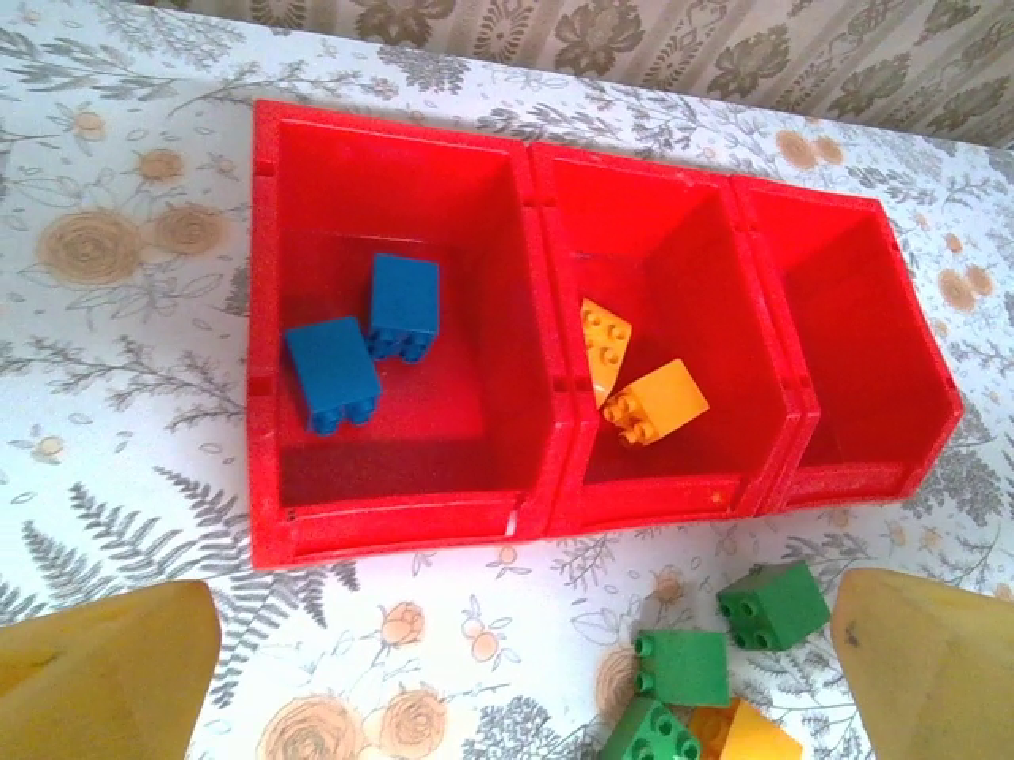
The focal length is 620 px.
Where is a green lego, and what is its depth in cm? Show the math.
Position in the image: (772, 608)
Edges: (731, 627), (816, 585)
Size in pixels = √((816 - 731)² + (627 - 585)²) = 95 px
Actual size ≈ 4.9 cm
Depth = focal length · actual size / size in pixels = 620 · 4.9 / 95 = 32.0 cm
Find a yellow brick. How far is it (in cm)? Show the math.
Position in the image: (659, 402)
Edges: (620, 426), (694, 382)
Size in pixels = √((694 - 620)² + (426 - 382)²) = 86 px
Actual size ≈ 4.7 cm
Depth = focal length · actual size / size in pixels = 620 · 4.7 / 86 = 33.9 cm
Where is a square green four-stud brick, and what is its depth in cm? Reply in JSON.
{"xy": [650, 732], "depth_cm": 27.2}
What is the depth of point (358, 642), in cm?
26.1
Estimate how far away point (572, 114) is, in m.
0.427
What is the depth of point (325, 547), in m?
0.239
